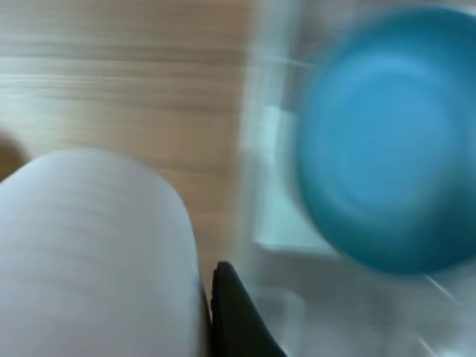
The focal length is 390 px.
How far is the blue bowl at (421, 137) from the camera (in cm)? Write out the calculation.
Real span ~ 20.3 cm
Opposite edges: (419, 5), (419, 273)
Apparent span = 273 - 5 = 268 px
Depth = focal length * real span / apparent span = 390 * 20.3 / 268 = 29.5 cm
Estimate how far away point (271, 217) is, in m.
0.340
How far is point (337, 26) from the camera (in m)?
0.339
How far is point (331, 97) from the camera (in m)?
0.323
